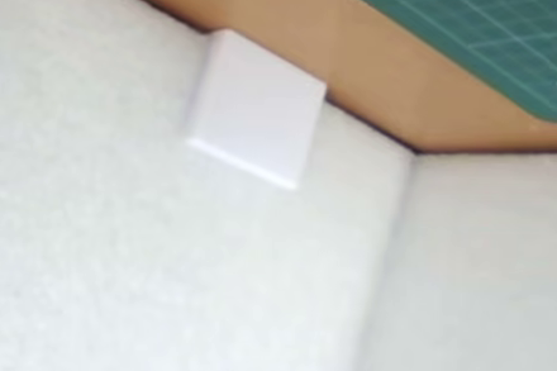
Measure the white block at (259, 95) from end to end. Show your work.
True span ≈ 6.4 cm
Edge pixels: (236, 164), (273, 55)
Apparent span = √((273 − 236)² + (164 − 55)²) = 115 px
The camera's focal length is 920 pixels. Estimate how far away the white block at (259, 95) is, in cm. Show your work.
Depth = focal length × true span / apparent span = 920 × 6.4 / 115 = 51.2 cm
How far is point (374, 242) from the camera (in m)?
0.573
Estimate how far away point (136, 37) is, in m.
0.471
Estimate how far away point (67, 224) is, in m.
0.444
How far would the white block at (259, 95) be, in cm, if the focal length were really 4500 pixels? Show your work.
Depth = focal length × true span / apparent span = 4500 × 6.4 / 115 = 250.4 cm
